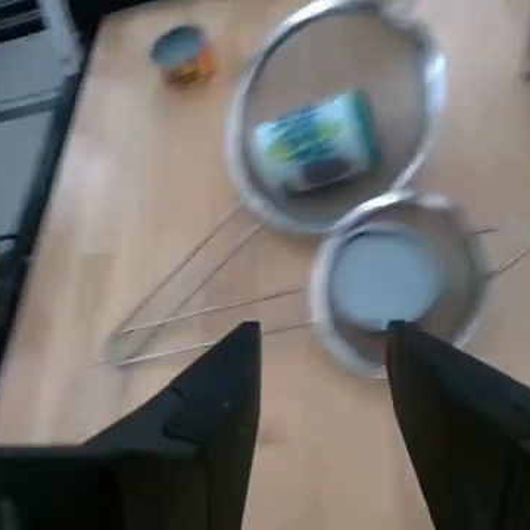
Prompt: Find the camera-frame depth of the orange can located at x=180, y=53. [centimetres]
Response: Approx. 48.1 centimetres.

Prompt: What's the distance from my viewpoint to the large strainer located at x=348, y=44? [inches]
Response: Approx. 14.4 inches.

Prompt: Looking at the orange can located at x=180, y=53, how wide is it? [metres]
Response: Approx. 0.054 metres.

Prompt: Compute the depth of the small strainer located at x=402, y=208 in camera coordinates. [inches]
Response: Approx. 12.1 inches.

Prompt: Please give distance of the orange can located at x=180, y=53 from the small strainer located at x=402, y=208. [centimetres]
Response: Approx. 30.8 centimetres.

